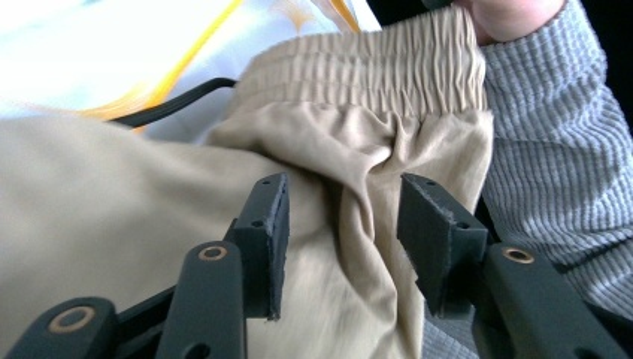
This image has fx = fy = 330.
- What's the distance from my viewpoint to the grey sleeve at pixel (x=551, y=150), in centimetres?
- ~25.4 centimetres
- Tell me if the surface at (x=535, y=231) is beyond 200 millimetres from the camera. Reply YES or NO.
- YES
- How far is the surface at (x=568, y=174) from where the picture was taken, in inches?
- ~10.2 inches
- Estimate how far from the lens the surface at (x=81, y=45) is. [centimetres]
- ~16.3 centimetres
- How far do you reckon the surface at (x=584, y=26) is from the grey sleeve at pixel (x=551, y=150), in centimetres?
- ~8.9 centimetres
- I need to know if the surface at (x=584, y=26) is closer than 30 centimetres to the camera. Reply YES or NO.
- YES
